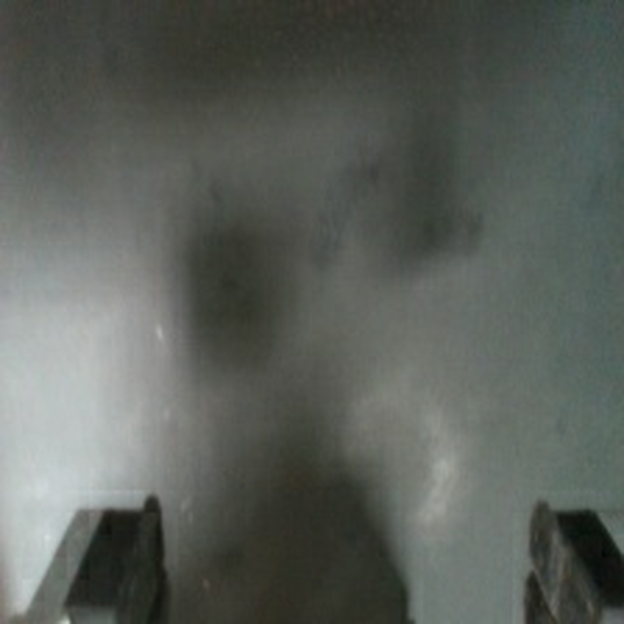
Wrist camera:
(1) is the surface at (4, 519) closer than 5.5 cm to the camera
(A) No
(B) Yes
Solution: (A)
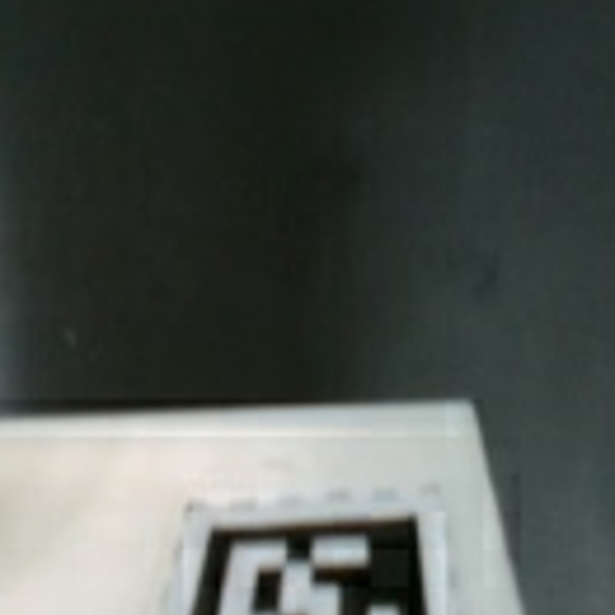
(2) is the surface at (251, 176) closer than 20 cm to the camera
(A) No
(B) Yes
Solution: (B)
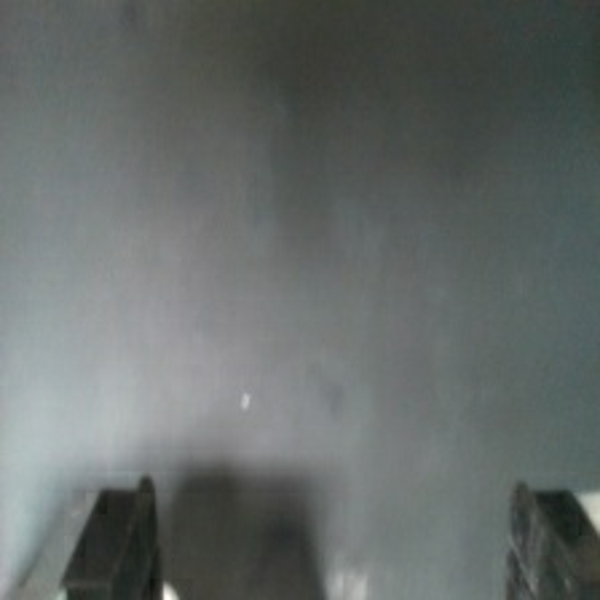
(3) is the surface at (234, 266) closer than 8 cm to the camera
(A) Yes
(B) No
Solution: (B)
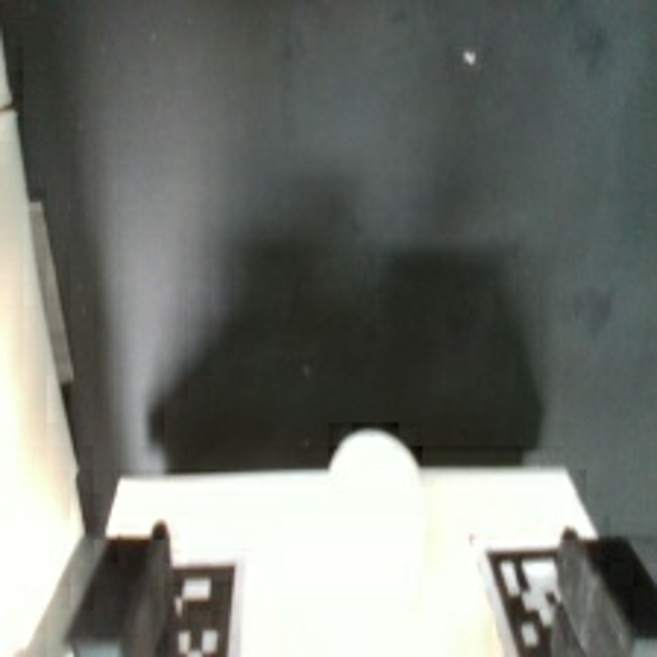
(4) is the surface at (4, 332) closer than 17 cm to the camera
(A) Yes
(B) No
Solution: (A)
